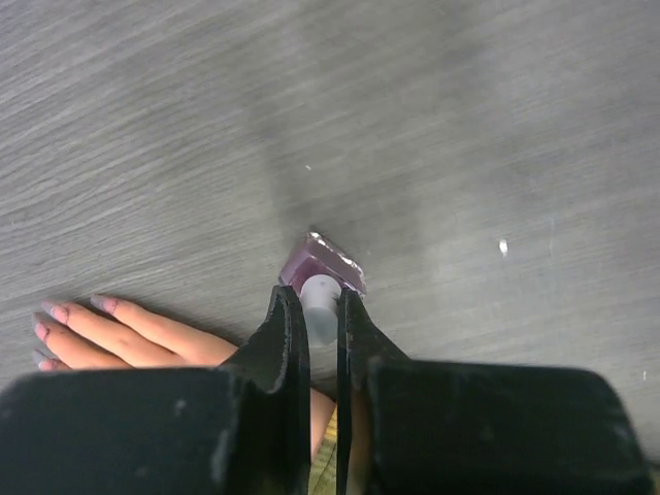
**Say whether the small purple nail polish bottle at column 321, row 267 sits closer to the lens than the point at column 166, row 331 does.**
yep

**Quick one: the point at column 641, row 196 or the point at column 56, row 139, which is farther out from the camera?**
point at column 56, row 139

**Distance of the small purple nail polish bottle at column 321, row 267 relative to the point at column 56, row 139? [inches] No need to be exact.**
6

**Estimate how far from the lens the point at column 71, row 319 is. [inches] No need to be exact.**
9

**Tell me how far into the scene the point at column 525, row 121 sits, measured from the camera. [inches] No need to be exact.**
6

